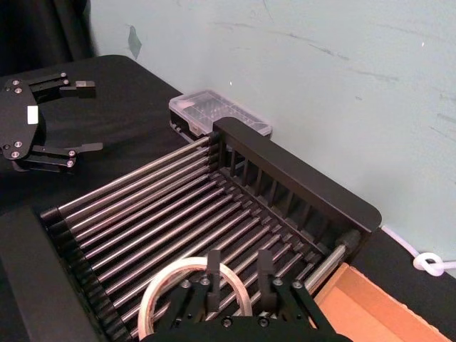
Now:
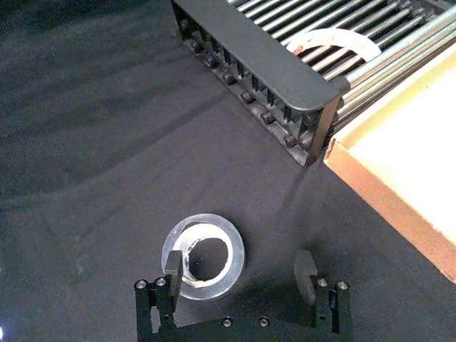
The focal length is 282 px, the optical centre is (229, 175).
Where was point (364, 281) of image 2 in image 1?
out of view
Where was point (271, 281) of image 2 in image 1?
out of view
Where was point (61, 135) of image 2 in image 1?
out of view
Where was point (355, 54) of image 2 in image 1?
[230, 290]
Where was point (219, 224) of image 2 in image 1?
out of view
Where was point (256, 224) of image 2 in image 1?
out of view
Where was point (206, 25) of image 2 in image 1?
[31, 325]
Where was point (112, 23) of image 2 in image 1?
out of view
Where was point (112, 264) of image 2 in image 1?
out of view
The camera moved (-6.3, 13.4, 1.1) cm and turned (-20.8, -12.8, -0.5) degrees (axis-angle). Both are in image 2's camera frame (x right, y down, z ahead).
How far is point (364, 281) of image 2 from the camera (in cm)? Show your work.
Match in image 1: out of view, so can't triangulate
Estimated depth: about 19.7 cm
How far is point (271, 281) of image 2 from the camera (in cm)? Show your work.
Match in image 1: out of view, so can't triangulate
Estimated depth: about 20.5 cm
